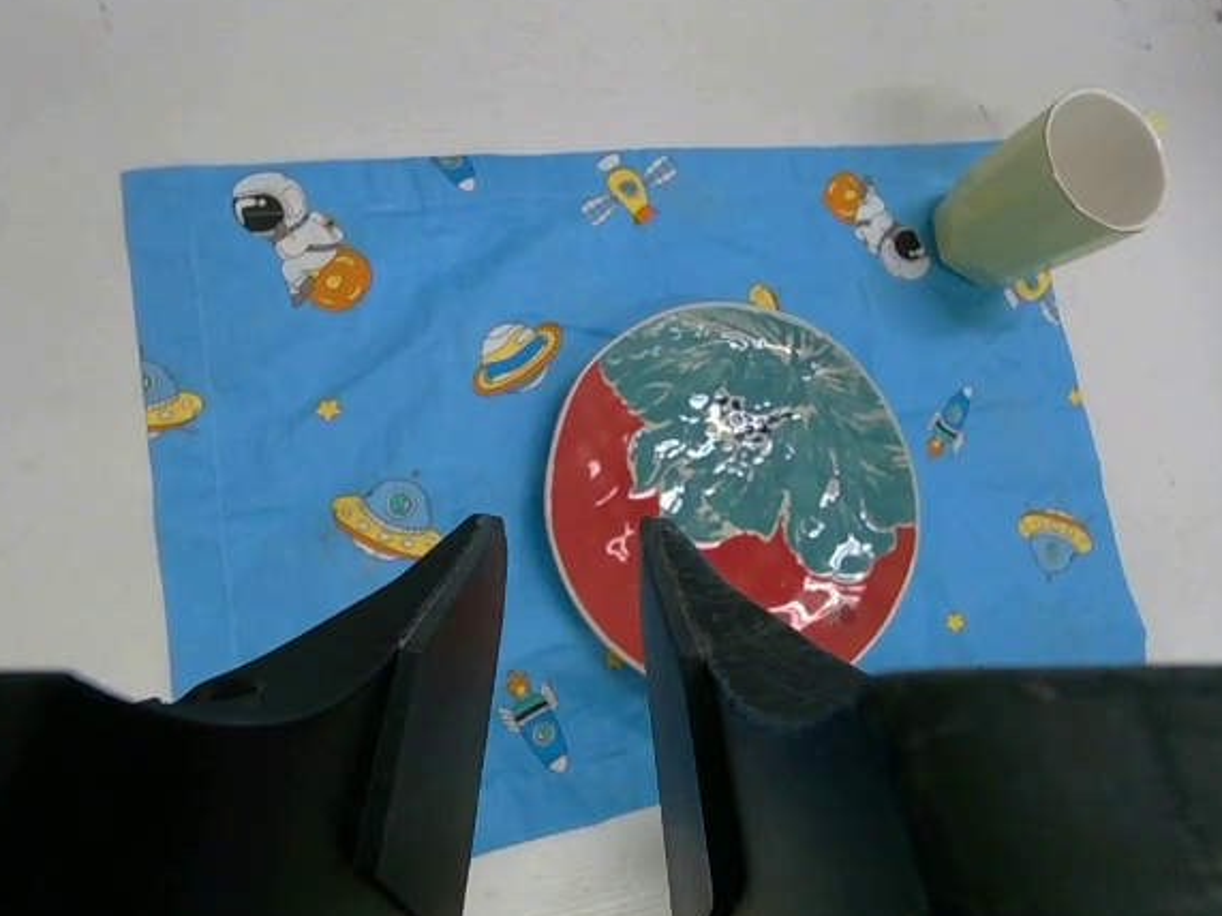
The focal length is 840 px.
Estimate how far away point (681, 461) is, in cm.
45.5
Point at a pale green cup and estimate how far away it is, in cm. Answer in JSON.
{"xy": [1075, 182], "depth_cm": 47.5}
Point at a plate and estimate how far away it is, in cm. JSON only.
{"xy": [728, 420], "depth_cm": 46.6}
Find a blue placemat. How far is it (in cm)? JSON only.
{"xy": [367, 332], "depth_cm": 42.8}
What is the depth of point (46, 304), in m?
0.39
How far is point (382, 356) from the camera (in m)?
0.43
